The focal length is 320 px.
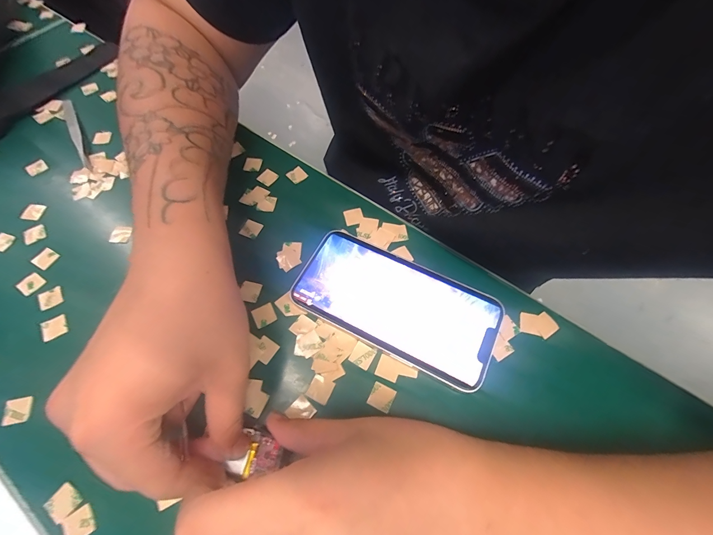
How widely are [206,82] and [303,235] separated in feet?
0.443

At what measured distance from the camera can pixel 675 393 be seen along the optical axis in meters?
0.204

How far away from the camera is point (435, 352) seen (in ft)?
0.700

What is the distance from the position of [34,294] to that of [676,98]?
0.392 metres

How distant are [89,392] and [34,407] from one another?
0.137 m

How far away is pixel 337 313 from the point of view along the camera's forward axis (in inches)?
8.88

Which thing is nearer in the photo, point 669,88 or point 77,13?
point 669,88

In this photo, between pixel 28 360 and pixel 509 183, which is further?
pixel 28 360

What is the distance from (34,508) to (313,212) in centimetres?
25.5

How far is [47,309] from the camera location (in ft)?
0.767

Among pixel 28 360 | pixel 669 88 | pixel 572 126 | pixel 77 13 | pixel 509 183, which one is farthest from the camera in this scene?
pixel 77 13

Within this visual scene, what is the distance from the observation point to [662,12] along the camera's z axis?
0.106m

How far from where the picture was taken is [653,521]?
0.431 ft

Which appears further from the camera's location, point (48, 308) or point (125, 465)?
point (48, 308)

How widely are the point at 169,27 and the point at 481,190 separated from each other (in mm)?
265

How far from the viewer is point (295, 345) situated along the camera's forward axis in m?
0.223

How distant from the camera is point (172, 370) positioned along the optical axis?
0.138 meters

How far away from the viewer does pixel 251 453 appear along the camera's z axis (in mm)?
187

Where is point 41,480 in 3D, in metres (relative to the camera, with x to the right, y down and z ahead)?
(-0.188, 0.128, 0.188)

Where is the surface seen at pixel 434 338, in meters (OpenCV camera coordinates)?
(0.054, 0.049, 0.218)

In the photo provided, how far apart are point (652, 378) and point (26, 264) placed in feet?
1.543

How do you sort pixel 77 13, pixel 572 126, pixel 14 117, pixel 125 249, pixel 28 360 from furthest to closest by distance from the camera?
pixel 77 13
pixel 14 117
pixel 125 249
pixel 28 360
pixel 572 126

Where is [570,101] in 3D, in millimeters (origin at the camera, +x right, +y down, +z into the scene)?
(94, -73, 139)
